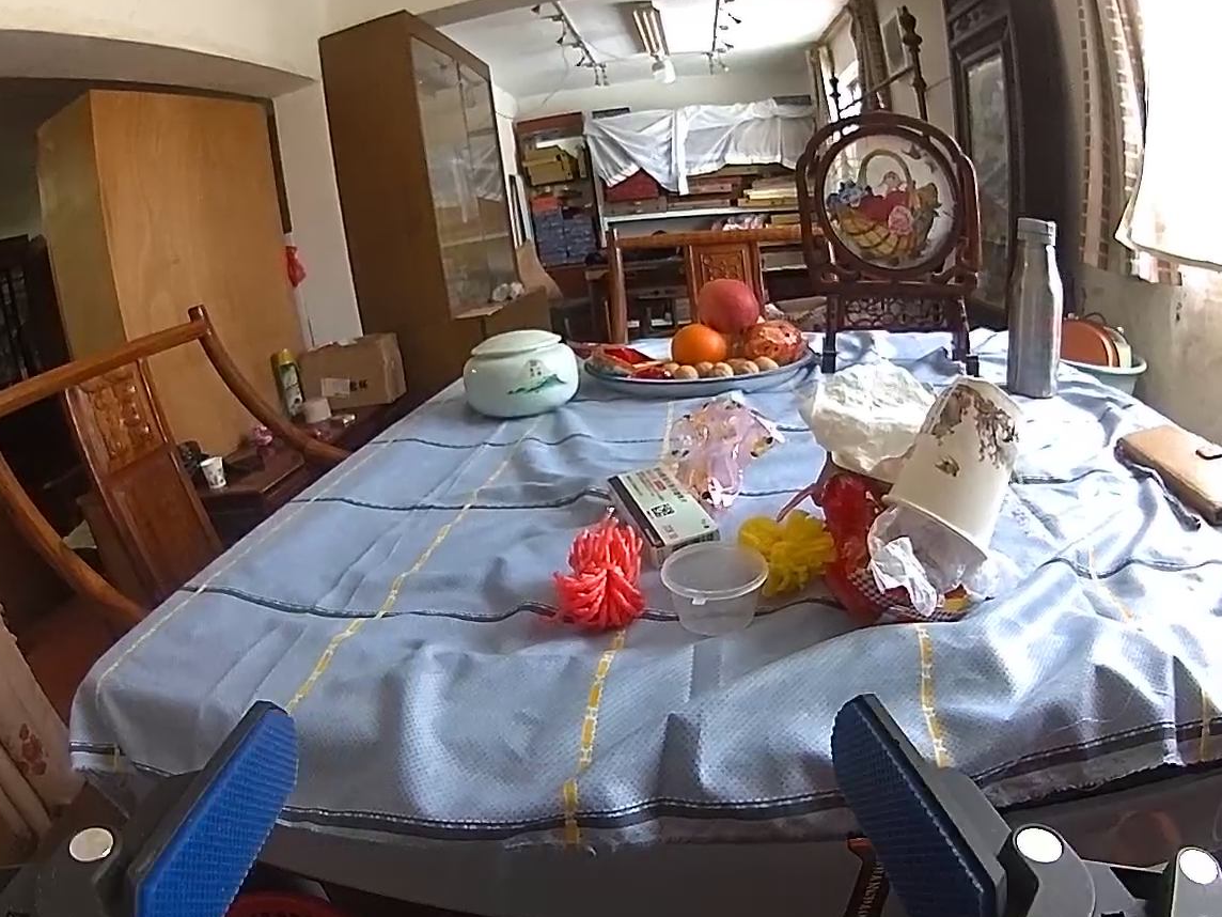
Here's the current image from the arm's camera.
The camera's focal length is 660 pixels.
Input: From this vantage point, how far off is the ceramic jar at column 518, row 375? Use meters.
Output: approximately 0.736 meters
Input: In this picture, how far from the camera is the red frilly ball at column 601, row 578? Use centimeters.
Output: approximately 34.6 centimeters
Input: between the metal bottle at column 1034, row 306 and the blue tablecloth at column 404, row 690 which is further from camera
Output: the metal bottle
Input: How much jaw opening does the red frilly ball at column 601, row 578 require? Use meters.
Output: approximately 0.047 meters
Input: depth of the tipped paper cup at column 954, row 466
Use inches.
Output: approximately 11.4 inches
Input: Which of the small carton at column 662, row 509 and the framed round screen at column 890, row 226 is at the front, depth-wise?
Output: the small carton
